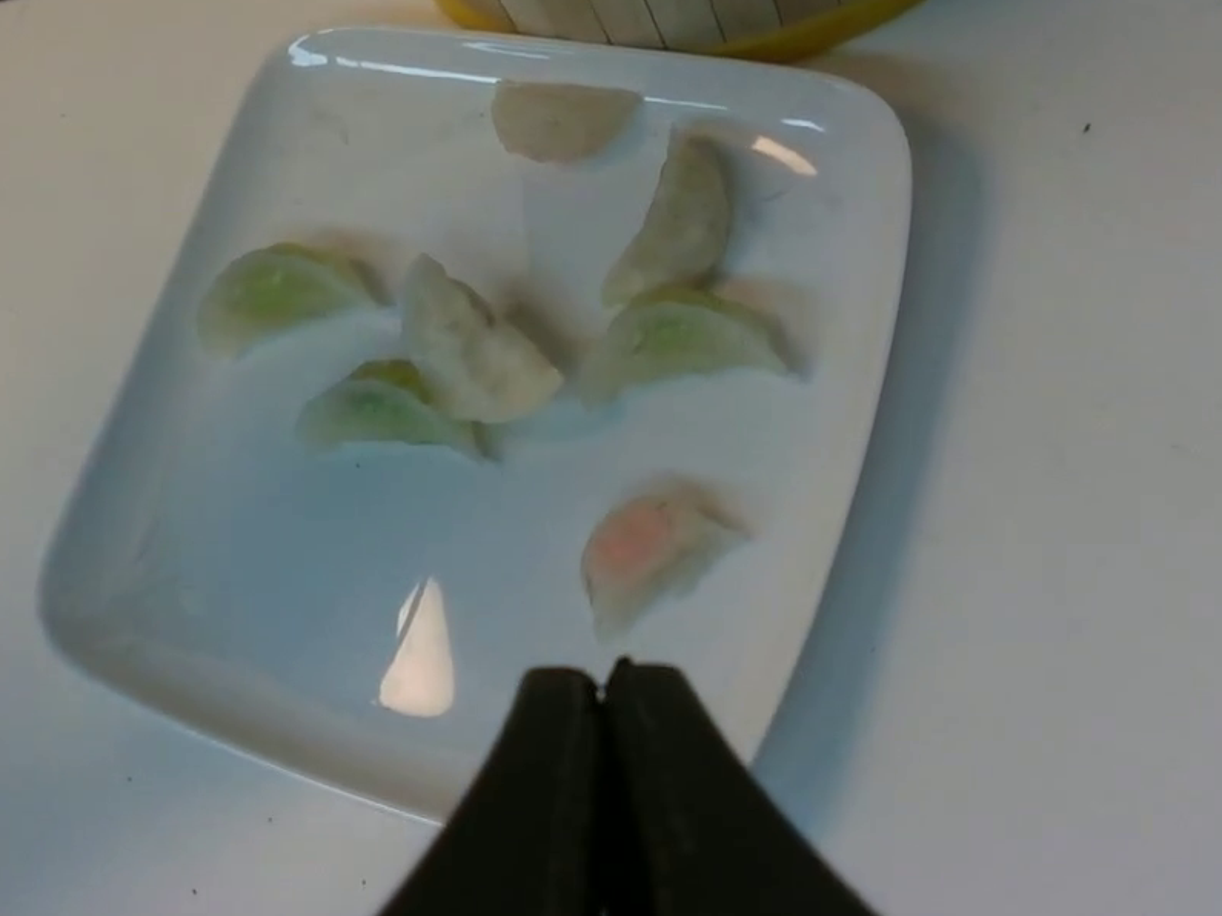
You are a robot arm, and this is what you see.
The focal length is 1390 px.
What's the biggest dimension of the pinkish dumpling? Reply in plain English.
Estimated 4.4 cm.
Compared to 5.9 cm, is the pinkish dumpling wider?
No.
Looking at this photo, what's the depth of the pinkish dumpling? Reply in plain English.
Close to 38.6 cm.
